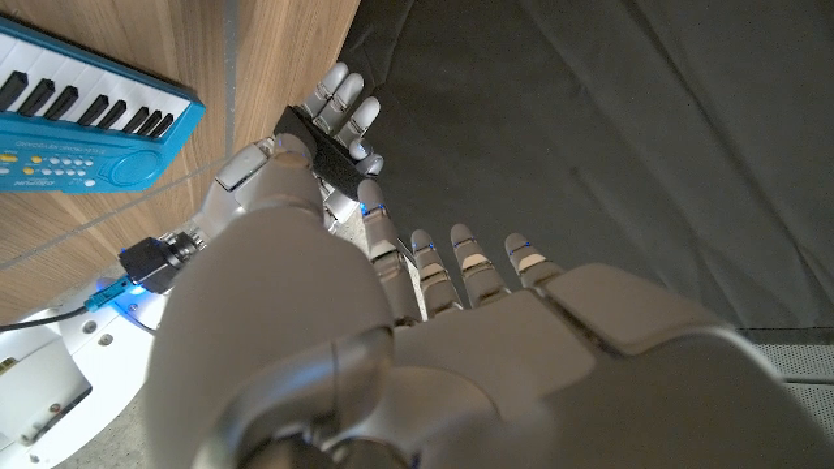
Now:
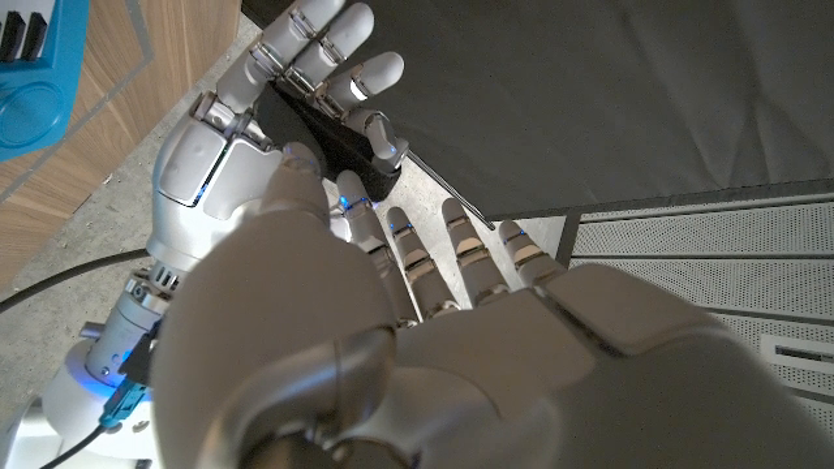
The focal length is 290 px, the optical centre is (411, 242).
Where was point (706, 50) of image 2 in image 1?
[641, 198]
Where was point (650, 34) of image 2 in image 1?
[595, 183]
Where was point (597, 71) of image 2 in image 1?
[562, 207]
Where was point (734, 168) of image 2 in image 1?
[704, 307]
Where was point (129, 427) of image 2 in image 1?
[90, 367]
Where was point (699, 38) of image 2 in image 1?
[633, 189]
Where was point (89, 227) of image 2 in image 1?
hidden
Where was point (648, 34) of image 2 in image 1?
[594, 183]
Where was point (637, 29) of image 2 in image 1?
[585, 178]
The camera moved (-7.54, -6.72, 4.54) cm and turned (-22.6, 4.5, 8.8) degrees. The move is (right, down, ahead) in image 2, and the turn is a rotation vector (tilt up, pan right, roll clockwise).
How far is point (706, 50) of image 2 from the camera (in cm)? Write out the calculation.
In image 1: (641, 198)
Lens distortion: small, but non-square pixels can throw off triangulation
Estimated depth ≈ 37.9 cm
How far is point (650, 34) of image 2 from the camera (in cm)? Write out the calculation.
In image 1: (595, 183)
Lens distortion: small, but non-square pixels can throw off triangulation
Estimated depth ≈ 39.1 cm
